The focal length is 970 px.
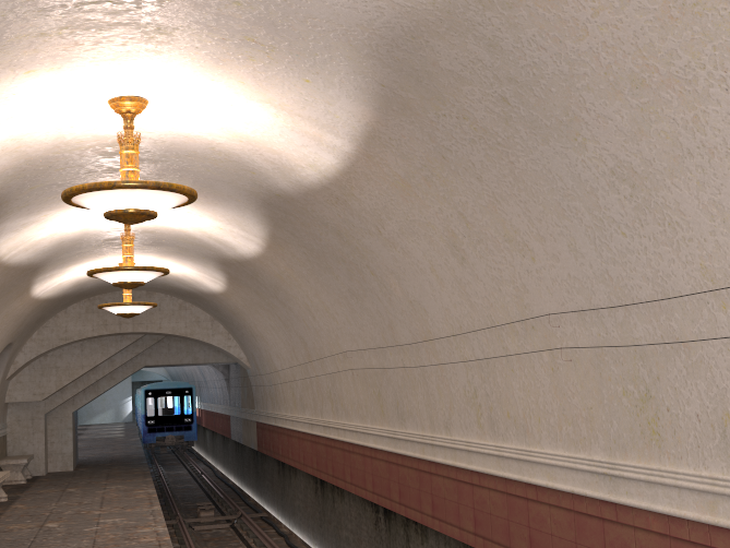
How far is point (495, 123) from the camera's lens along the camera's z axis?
5.54 meters

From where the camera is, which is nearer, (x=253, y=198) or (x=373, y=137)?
(x=373, y=137)

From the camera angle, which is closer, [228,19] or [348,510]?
[228,19]

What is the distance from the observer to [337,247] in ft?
32.5

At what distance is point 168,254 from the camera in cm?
1551

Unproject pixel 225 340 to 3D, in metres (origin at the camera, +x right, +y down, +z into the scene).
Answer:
(-3.13, 1.48, 21.65)

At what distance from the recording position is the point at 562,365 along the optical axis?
21.4 feet

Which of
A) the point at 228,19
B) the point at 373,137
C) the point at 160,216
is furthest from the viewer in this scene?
the point at 160,216

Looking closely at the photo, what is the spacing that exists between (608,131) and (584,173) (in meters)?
0.45

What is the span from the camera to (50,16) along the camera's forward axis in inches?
218

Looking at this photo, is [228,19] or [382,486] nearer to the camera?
[228,19]

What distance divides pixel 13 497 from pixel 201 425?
21.6 m

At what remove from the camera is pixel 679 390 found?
5.21 m

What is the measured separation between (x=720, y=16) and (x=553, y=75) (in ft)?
3.83

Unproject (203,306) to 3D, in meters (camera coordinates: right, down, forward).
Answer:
(-3.49, 0.69, 20.84)

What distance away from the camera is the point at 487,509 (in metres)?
8.17

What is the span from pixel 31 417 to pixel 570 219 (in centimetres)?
1895

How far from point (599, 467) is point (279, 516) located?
14674 millimetres

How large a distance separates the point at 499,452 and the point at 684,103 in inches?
167

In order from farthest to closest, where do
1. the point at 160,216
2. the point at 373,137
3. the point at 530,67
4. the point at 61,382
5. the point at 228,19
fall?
1. the point at 61,382
2. the point at 160,216
3. the point at 373,137
4. the point at 228,19
5. the point at 530,67

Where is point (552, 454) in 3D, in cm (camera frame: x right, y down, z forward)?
(132, 127, 683)

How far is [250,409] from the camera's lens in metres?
23.3

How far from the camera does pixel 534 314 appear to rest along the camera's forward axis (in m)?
6.69
